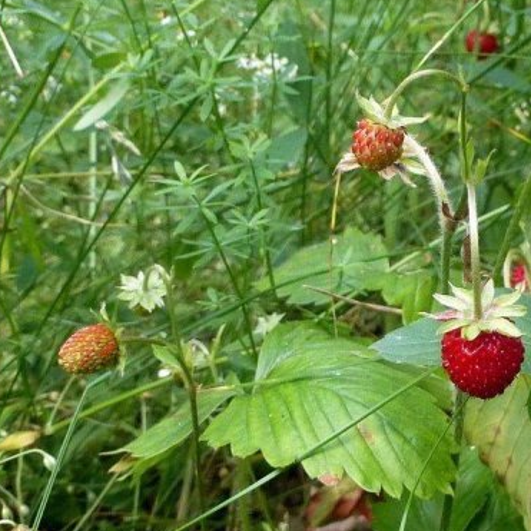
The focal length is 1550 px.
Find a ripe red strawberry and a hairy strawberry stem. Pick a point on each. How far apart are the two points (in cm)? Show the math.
Ripe red strawberry: at (481, 361), depth ≈ 24.3 cm
Hairy strawberry stem: at (474, 245), depth ≈ 24.3 cm
Gap in the image plane ≈ 1.8 cm
Depth gap = 24.3 - 24.3 = 0.0 cm
Straight-line distance = sqrt(gap in the image plane^2 + depth gap^2) = sqrt(1.8^2 + 0.0^2) = 1.8 cm
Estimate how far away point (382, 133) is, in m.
0.264
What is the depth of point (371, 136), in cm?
26.4
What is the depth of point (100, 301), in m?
0.379
